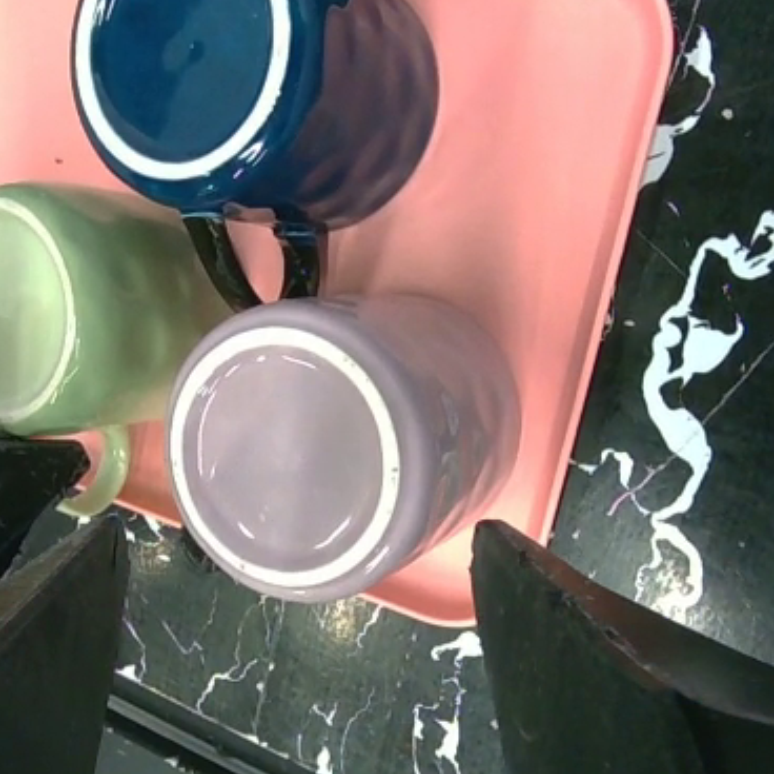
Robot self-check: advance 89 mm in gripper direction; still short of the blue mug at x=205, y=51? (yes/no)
Yes
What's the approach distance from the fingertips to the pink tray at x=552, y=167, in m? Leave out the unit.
0.149
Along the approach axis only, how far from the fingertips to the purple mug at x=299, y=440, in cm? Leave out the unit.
5.7
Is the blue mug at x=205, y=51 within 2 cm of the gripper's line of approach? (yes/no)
No
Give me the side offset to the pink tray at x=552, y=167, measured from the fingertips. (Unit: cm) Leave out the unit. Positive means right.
8.0
